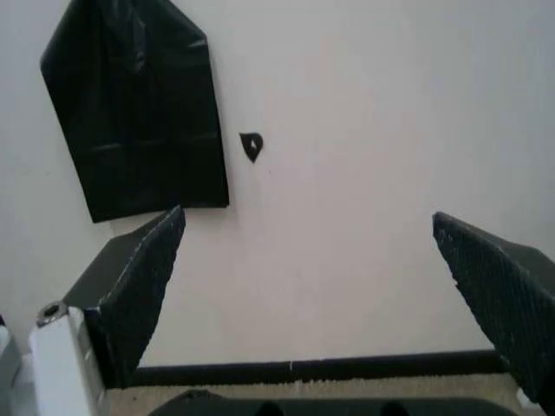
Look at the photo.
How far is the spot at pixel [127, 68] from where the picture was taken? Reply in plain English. Approximately 20 inches.
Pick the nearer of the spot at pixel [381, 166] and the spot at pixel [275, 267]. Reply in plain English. The spot at pixel [381, 166] is closer.
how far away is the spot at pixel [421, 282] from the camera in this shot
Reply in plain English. The depth is 25 inches.
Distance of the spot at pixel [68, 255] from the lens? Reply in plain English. It's about 27 inches away.
